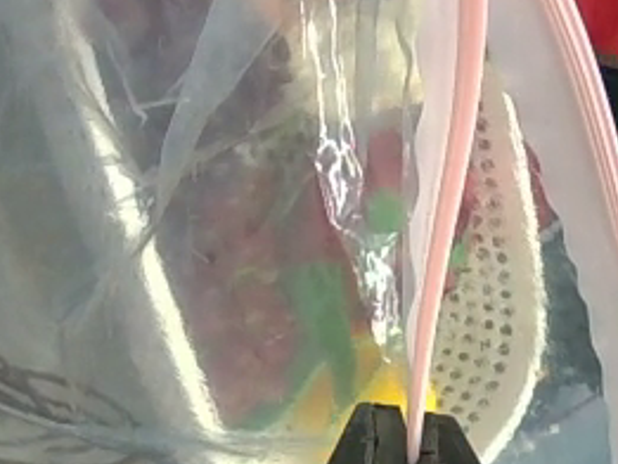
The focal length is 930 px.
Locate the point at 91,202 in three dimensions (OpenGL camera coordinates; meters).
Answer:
(-0.083, 0.011, -0.376)

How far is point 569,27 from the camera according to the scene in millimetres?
135

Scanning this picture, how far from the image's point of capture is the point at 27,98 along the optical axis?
372 millimetres

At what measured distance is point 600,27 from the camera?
2.123ft

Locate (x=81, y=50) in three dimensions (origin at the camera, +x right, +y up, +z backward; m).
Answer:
(-0.084, 0.067, -0.369)

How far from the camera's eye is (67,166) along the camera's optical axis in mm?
375

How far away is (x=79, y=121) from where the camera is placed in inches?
14.62

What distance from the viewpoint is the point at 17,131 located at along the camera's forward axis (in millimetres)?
375

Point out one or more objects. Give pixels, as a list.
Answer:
- zipper (443, 88)

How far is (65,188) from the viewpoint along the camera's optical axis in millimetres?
377

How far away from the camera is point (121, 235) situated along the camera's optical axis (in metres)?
0.377
